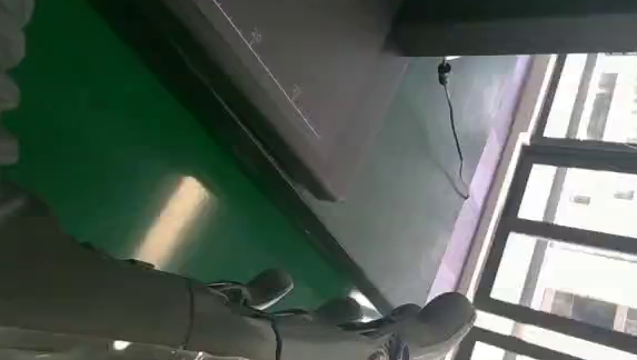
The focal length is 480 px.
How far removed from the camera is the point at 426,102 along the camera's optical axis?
551 millimetres

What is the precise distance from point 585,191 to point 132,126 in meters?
3.273

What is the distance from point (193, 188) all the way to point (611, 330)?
300.4 cm

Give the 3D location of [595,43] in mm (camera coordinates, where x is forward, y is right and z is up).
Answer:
(344, 205, 101)

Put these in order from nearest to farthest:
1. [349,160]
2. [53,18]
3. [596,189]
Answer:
[53,18], [349,160], [596,189]

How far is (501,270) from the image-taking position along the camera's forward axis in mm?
3045

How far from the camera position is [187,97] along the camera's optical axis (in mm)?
354

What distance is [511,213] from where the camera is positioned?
10.130 ft

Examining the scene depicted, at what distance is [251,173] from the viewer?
41.6 cm

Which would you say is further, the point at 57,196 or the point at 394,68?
the point at 394,68

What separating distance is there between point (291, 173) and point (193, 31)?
0.142m

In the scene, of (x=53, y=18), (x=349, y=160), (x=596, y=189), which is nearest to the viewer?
(x=53, y=18)

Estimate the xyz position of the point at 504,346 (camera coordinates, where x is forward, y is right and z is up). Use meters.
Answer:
(2.829, 1.124, -1.008)

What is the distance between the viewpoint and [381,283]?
545 mm

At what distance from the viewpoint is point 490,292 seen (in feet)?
9.860

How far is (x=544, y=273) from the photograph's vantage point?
115.92 inches

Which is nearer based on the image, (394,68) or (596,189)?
(394,68)

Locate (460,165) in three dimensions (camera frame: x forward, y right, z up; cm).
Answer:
(68.0, 20.5, 2.1)

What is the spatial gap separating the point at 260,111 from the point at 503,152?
3.036m

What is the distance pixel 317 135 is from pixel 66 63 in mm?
168

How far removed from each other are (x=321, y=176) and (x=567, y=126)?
338.7 cm

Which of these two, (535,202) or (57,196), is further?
(535,202)

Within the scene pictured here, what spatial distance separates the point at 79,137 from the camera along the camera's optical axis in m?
0.311
